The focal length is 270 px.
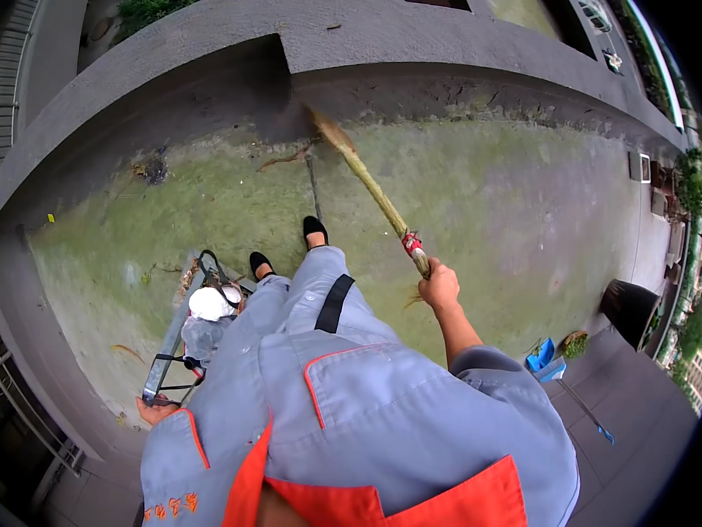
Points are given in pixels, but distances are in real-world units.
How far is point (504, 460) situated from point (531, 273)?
1.614 metres

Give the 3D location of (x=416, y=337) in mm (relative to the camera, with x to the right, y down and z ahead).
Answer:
(337, 368, 1302)

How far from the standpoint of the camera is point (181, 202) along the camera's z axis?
103.3cm

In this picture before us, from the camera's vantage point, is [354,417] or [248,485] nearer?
[248,485]

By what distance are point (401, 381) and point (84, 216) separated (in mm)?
1767

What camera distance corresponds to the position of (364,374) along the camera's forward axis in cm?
19.5

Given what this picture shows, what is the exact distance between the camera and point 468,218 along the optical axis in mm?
1207

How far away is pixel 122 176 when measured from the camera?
0.944 m

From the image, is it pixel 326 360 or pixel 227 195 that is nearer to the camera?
pixel 326 360

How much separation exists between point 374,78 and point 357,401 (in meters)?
0.939

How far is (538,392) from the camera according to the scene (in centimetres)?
16.1

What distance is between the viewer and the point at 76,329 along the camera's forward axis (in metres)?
1.138

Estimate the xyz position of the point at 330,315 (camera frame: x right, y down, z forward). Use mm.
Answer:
(-30, 77, 397)

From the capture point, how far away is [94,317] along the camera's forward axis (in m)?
1.127

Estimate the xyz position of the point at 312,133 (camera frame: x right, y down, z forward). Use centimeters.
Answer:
(-14.5, -53.1, 100.3)

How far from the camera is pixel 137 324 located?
115.9cm

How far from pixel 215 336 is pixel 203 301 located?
0.088m

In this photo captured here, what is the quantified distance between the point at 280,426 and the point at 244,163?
108.5cm

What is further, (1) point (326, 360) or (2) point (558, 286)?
(2) point (558, 286)

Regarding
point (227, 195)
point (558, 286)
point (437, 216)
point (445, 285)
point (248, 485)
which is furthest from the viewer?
point (558, 286)

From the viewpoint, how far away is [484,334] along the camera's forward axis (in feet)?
4.947

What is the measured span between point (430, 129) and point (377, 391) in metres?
1.156

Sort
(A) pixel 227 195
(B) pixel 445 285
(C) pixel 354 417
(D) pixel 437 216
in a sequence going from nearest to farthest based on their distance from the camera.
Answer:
(C) pixel 354 417 → (B) pixel 445 285 → (A) pixel 227 195 → (D) pixel 437 216
